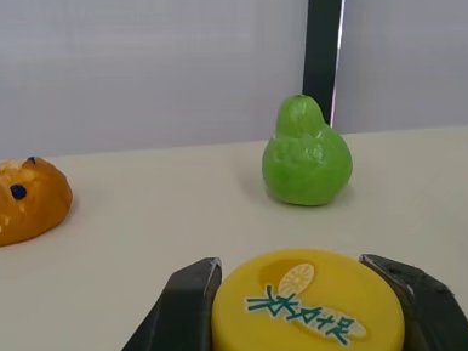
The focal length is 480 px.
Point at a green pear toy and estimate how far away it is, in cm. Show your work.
Pixel: (307, 156)
Opposite edges: (293, 204), (323, 119)
Span in the image = sqrt((323 - 293)^2 + (204 - 119)^2) = 90 px
Actual span: about 7.2 cm
Depth = focal length * actual span / span in the image = 480 * 7.2 / 90 = 38.4 cm
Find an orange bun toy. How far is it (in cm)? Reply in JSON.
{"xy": [11, 201], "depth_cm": 34.0}
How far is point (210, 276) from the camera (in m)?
0.083
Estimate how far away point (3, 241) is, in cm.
34.2
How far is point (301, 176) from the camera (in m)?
0.375
